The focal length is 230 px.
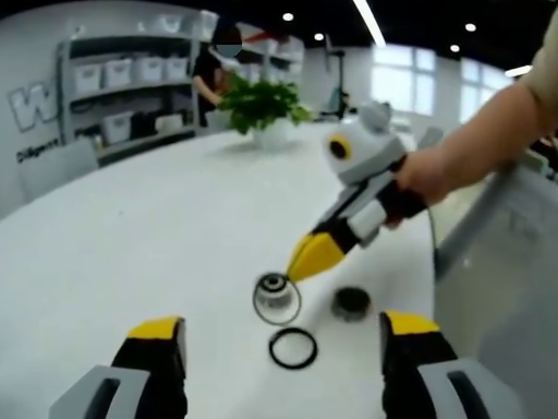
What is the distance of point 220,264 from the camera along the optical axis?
301 mm

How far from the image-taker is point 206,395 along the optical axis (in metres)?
0.142

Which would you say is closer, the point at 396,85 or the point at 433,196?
the point at 433,196

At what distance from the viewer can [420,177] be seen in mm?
215

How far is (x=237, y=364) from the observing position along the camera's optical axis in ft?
0.570

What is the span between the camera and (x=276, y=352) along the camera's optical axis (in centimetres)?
18.7

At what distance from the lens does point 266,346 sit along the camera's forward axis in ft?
0.636

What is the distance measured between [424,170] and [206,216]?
364 millimetres

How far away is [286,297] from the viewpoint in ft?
0.778

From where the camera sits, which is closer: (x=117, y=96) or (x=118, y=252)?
(x=118, y=252)

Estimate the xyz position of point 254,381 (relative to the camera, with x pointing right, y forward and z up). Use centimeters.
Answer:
(-2.1, 15.9, -14.8)

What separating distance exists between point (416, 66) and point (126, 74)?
5033mm

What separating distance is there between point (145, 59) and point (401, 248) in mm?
2306

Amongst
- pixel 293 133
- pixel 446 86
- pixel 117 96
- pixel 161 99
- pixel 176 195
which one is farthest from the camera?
pixel 446 86

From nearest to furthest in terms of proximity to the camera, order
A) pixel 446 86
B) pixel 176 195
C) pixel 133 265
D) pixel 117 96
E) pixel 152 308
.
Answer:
pixel 152 308 → pixel 133 265 → pixel 176 195 → pixel 117 96 → pixel 446 86

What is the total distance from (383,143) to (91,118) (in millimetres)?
2612

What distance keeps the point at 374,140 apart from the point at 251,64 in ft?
11.666

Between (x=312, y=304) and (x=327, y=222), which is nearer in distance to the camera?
(x=327, y=222)

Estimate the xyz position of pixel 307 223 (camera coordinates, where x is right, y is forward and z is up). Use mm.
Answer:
(50, 397, -23)

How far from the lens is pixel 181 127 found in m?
2.322

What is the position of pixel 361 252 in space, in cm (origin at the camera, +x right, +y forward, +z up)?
(12.0, 32.1, -6.3)

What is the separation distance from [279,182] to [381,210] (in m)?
0.400

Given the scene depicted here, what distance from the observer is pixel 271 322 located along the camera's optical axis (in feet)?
0.720
